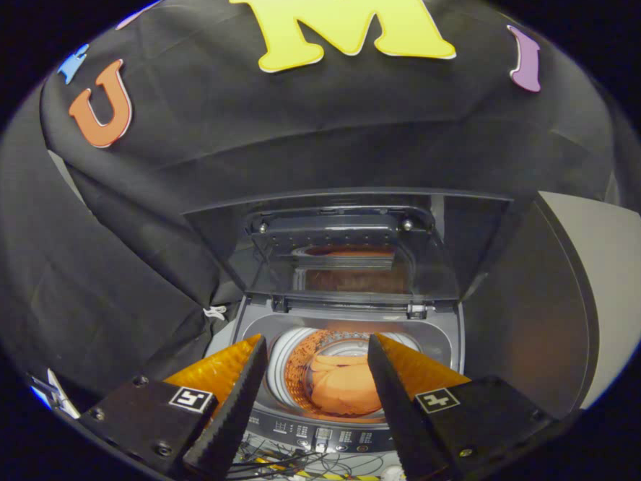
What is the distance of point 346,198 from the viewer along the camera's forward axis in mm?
199

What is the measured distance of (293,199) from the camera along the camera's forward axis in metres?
0.21

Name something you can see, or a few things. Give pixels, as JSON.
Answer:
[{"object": "soft orange cloth", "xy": [345, 388]}]

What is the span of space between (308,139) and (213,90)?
0.25 meters

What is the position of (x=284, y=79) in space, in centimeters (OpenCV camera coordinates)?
(-7.0, -35.2, 33.3)

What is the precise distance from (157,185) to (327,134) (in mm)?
526

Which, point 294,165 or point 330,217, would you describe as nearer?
point 330,217

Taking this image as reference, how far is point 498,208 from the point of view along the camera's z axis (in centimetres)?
16.1

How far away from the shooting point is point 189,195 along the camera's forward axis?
0.60 metres

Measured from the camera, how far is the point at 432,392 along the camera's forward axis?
65 mm

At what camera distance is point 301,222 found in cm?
23.0

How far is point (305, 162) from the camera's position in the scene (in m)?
0.51

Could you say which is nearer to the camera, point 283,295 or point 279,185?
point 283,295

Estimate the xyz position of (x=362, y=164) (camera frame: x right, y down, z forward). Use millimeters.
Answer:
(96, -203, 508)

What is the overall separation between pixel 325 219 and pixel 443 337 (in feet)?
0.80

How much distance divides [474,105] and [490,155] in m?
0.17

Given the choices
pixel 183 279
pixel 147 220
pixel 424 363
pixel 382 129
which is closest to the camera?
pixel 424 363

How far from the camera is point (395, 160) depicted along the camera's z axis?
0.49 metres
